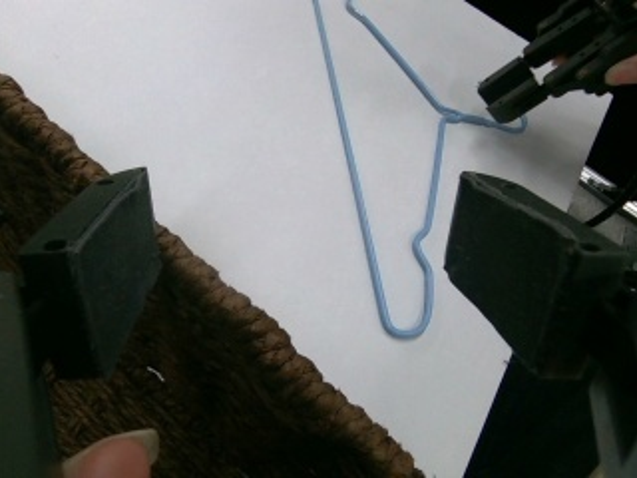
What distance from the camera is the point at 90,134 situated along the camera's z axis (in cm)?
25.0

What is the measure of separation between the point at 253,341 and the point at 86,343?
36mm

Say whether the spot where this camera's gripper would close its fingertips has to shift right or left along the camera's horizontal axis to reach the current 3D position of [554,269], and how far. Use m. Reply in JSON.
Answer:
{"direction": "right", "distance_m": 0.047}

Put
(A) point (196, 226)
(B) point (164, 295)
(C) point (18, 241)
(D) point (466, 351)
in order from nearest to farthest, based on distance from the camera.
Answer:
1. (B) point (164, 295)
2. (C) point (18, 241)
3. (A) point (196, 226)
4. (D) point (466, 351)

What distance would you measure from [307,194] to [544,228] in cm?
21.1

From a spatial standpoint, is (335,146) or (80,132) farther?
(335,146)

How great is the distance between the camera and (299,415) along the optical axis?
3.95 inches

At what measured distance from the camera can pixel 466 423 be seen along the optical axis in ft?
0.791

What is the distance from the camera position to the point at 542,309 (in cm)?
8.3

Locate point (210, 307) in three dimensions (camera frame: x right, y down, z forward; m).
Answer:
(-0.026, 0.016, 0.100)

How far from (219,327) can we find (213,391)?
0.047 m

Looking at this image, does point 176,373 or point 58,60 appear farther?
point 58,60

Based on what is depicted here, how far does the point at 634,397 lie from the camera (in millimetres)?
70

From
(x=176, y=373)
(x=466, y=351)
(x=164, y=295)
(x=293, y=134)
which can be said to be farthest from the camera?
(x=293, y=134)

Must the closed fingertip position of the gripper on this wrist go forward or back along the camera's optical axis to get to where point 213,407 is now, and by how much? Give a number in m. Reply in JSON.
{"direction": "forward", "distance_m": 0.043}

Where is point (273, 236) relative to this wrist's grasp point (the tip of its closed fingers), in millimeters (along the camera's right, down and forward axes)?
(-22, 3, 153)

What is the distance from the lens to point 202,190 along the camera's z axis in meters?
0.259

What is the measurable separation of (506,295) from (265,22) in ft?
1.164

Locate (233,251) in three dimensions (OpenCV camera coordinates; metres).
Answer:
(-0.049, 0.007, 0.245)

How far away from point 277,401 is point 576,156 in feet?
1.404

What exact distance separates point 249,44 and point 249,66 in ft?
0.090

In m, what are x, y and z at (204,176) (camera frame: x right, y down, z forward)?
(-0.072, -0.039, 0.264)

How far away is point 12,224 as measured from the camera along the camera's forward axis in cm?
19.7

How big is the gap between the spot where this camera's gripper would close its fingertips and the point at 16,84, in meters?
0.086

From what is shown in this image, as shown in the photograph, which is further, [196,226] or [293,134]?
[293,134]

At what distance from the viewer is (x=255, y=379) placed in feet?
0.355

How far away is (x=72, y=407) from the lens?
17.2 cm
